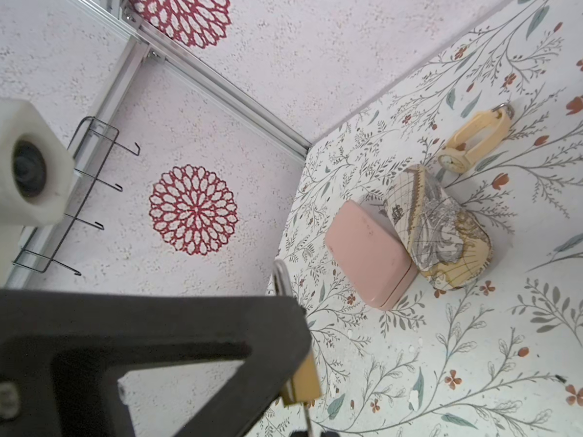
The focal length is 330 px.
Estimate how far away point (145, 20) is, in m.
0.60
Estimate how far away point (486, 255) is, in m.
0.26
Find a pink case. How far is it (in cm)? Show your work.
Position in the image: (369, 254)
Endpoints: (348, 278), (388, 232)
Apparent size = √((388 − 348)² + (278 − 232)²) = 61 px
Real size ≈ 6.6 cm
Depth = focal length × real size ÷ apparent size = 330 × 6.6 ÷ 61 = 35.7 cm
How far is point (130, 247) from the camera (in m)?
0.59
